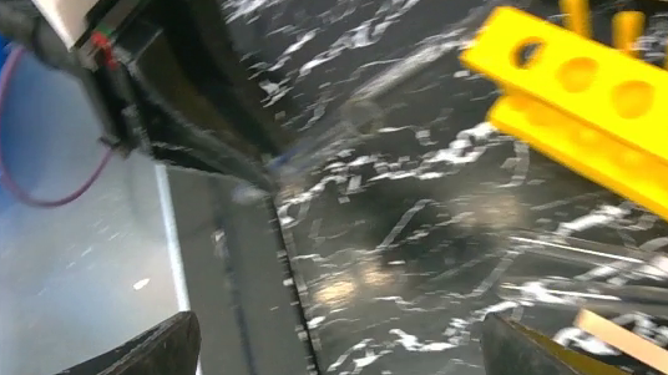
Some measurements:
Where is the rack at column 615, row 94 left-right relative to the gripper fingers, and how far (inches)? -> right 5.7 inches
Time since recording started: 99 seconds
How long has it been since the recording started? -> It has been 99 seconds since the recording started.
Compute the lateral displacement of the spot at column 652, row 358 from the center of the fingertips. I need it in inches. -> right 7.4 inches
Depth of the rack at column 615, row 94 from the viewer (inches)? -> 10.0 inches
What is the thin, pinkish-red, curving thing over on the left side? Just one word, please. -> Cable
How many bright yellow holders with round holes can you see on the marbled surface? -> There is one bright yellow holder with round holes.
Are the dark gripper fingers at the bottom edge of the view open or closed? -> They are open.
